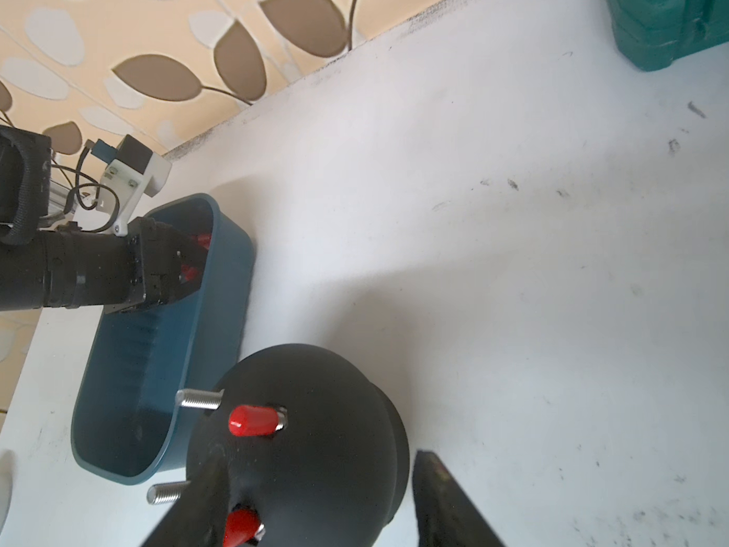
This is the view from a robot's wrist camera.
Is the pointing axis of your fingers within 3 cm of the bare protruding screw at pixel (203, 399)? Format: JSON
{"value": false}

How far forward is the blue tray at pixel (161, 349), measured from the fingertips along where the gripper points in cm? Format: JSON
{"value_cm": 27.5}

Lateral offset, tool tip to the blue tray in cm? Format: JSON Use signs: + is right.
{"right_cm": -18.6}

Given the gripper's current pointing direction, how far ahead of the fingertips is the bare protruding screw at pixel (203, 399) in cm? Format: JSON
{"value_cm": 7.2}

